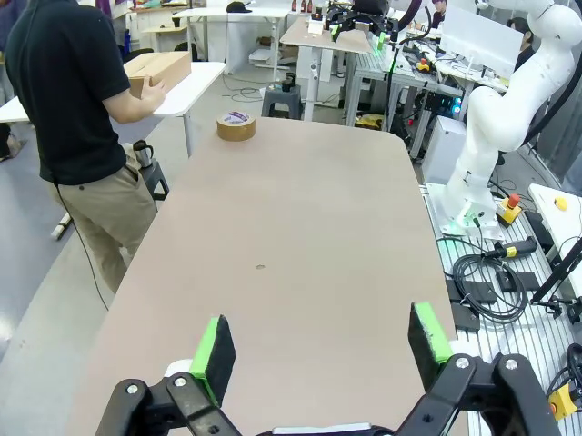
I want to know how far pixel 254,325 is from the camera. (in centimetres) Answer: 50.3 centimetres.
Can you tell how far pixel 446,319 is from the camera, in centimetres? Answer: 52.6 centimetres.
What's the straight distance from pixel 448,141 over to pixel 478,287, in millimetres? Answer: 1589 millimetres.
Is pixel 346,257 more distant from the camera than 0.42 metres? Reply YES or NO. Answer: YES.
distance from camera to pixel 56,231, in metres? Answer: 1.726 metres.
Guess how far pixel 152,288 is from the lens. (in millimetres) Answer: 534 millimetres.
